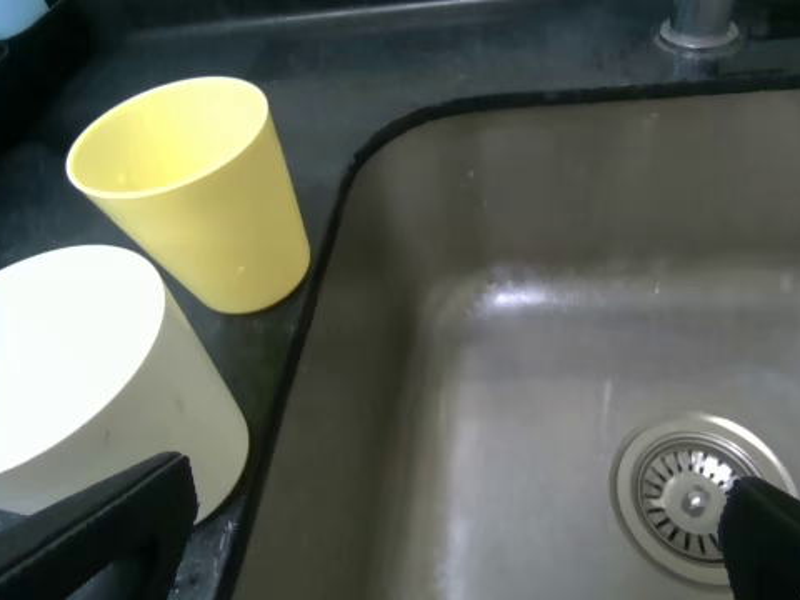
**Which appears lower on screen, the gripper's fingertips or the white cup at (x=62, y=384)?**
The gripper's fingertips are lower in the frame.

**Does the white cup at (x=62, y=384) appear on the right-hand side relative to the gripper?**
no

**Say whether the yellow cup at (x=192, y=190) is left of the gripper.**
yes

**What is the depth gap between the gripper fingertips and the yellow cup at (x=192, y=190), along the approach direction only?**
Still 0.117 m.

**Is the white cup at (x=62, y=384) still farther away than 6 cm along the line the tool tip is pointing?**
no

